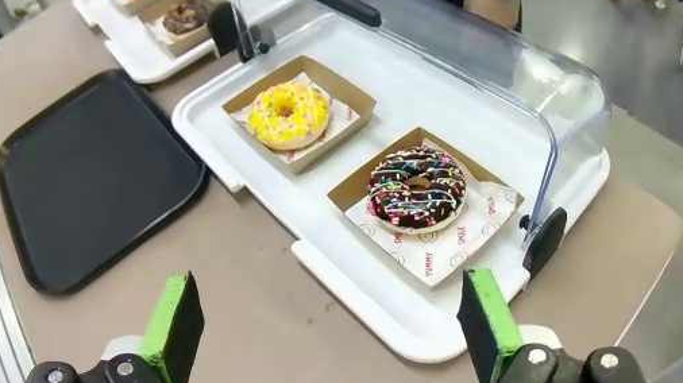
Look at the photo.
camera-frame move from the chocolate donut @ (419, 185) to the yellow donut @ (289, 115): 142 mm to the left, 72 mm up and 99 mm forward
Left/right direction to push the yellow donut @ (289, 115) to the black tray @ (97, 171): left.
